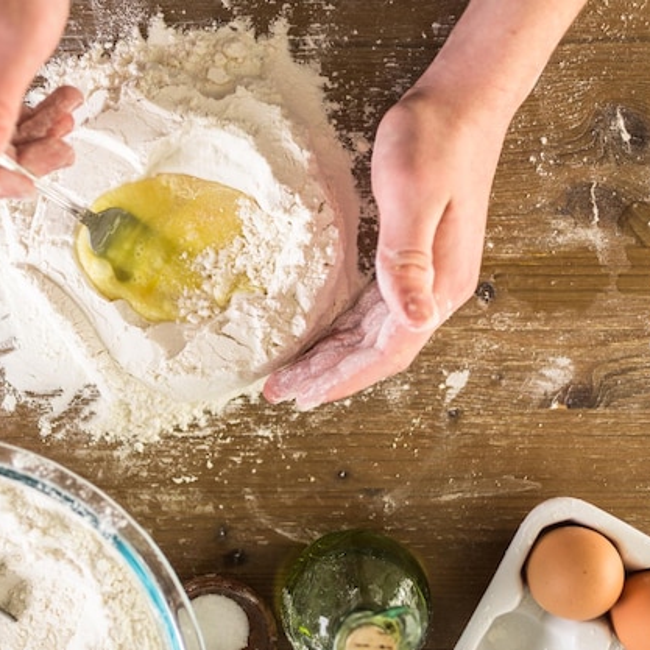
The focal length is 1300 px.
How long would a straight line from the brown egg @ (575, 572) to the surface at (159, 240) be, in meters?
Around 0.277m.
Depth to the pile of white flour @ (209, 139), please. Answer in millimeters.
It's 684mm away.
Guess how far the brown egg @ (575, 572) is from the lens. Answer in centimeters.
Somewhere near 66.2cm.
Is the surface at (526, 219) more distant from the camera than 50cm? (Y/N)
Y
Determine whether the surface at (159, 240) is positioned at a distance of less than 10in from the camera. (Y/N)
N
